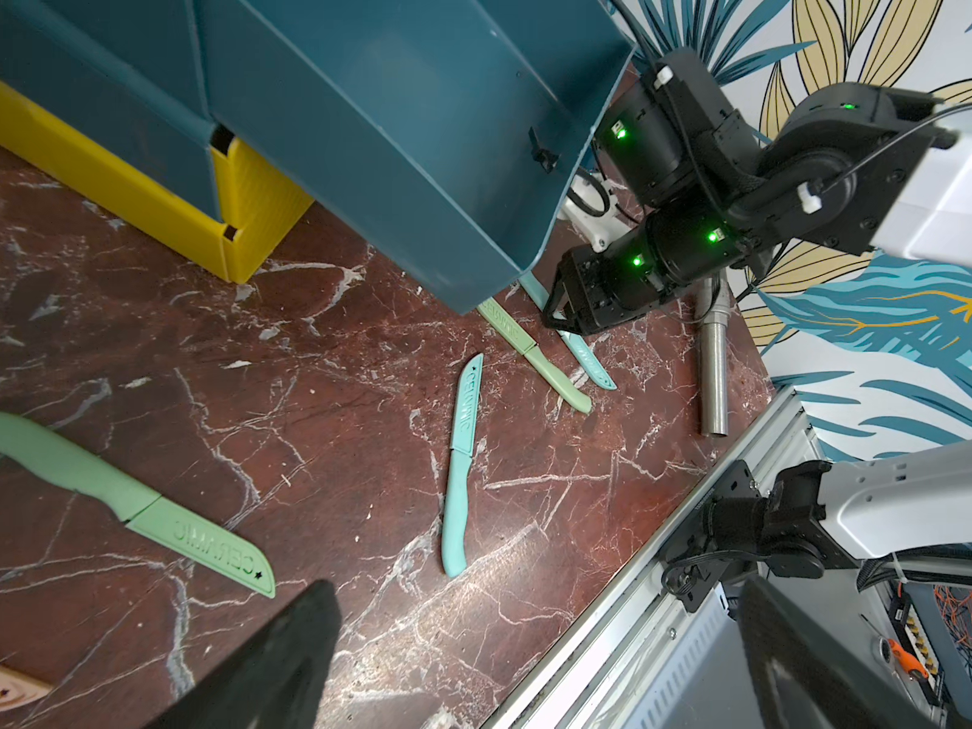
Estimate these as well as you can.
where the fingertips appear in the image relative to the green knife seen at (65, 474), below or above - Below
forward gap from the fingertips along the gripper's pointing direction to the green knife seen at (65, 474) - 10 cm
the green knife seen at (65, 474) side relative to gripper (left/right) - Left
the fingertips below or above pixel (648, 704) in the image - Above
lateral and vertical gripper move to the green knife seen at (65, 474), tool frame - 25 cm left / 6 cm down
